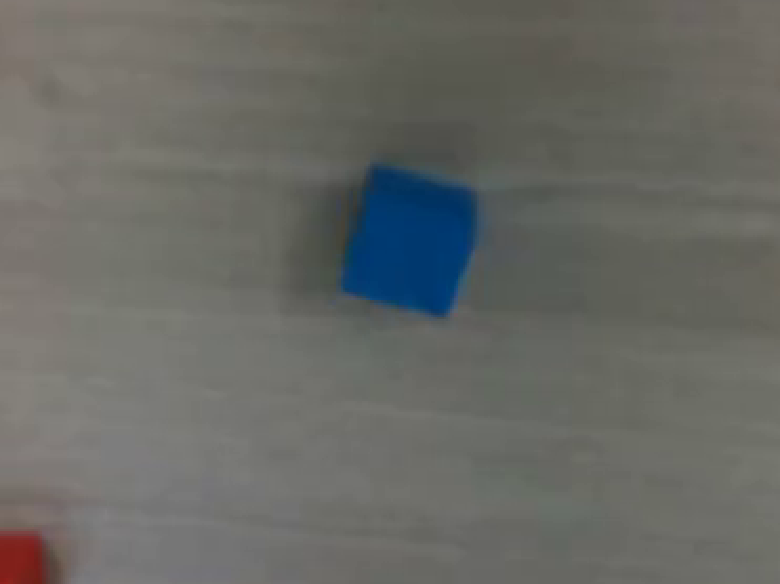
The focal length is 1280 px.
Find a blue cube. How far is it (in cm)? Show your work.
Location: (413, 236)
Endpoints: (353, 225), (469, 256)
Apparent span = √((469 − 353)² + (256 − 225)²) = 120 px
Real span ≈ 2.7 cm
Distance = focal length × real span / apparent span = 1280 × 2.7 / 120 = 28.8 cm
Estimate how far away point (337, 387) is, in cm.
32.9
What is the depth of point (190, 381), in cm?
33.1
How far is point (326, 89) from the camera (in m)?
0.303
